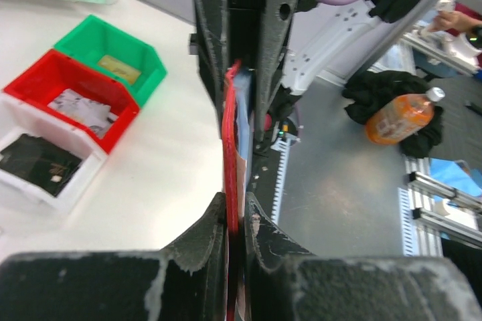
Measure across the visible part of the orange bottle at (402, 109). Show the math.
Physical size ≈ 10.4 cm
Endpoints: (395, 97), (416, 131)
Size in pixels = √((416 - 395)² + (131 - 97)²) = 40 px
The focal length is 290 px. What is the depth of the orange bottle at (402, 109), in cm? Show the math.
Distance = focal length · physical size / size in pixels = 290 · 10.4 / 40 = 75.4 cm
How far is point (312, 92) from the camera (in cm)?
83.6
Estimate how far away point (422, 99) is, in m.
0.718
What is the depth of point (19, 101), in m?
0.456
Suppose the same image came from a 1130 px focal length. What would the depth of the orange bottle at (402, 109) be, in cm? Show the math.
Distance = focal length · physical size / size in pixels = 1130 · 10.4 / 40 = 293.8 cm
